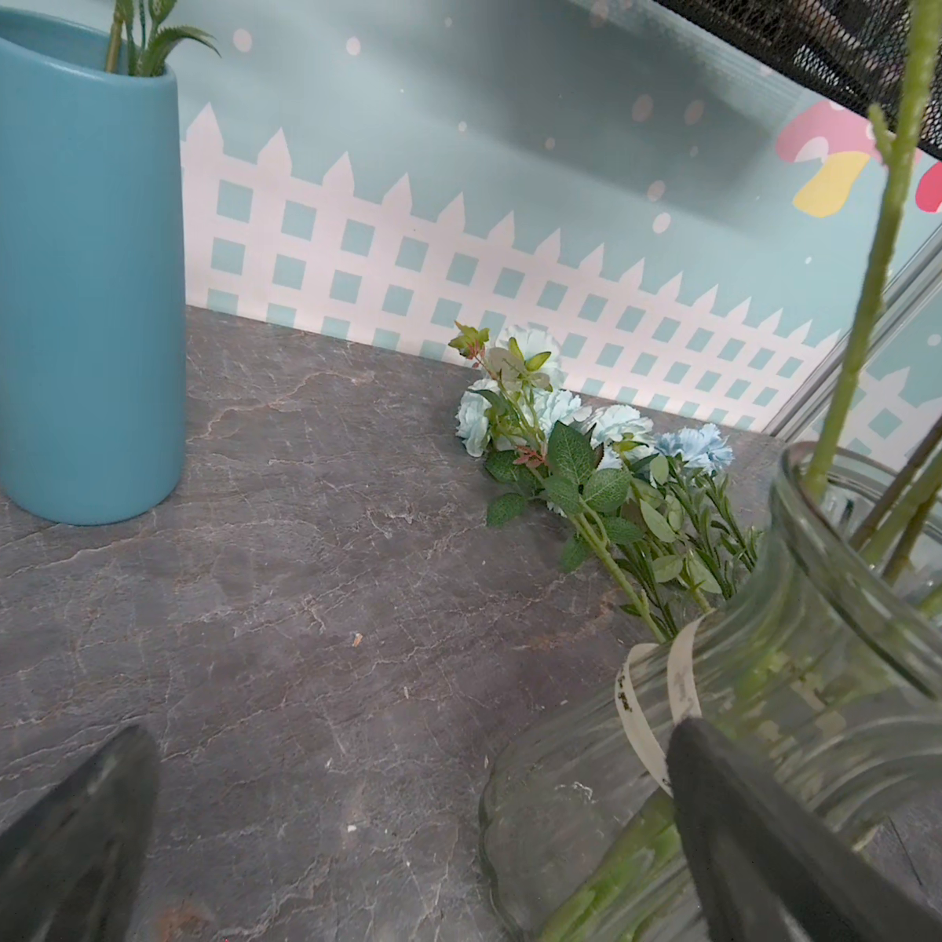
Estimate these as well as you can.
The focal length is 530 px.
<question>If this photo were cut into a left photo and a right photo, which one, left or right, would the blue vase mostly fit into?</question>
<answer>Left.</answer>
<question>Which side edge, left or right, could the blue vase reach with the shorter sideways trip?</question>
<answer>Left.</answer>
